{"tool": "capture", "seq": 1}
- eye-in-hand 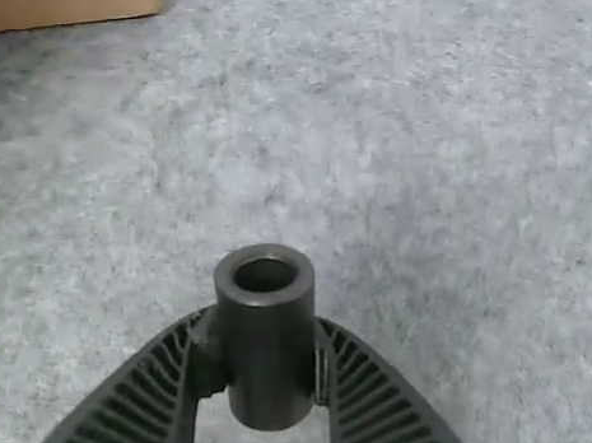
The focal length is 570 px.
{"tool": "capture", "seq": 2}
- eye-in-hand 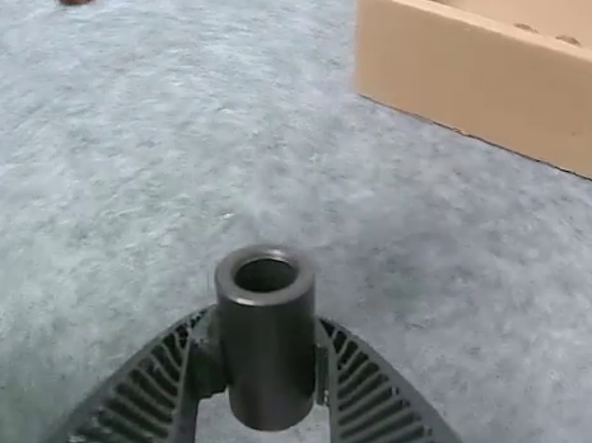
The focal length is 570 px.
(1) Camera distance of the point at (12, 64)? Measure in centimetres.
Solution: approximately 35.7 centimetres
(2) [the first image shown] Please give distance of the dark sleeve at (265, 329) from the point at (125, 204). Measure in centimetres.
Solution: approximately 16.5 centimetres
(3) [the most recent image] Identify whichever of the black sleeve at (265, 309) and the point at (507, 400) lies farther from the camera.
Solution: the point at (507, 400)
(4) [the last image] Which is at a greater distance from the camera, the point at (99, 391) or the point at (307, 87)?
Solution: the point at (307, 87)
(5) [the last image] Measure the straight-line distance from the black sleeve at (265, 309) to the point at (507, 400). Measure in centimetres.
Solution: approximately 16.1 centimetres
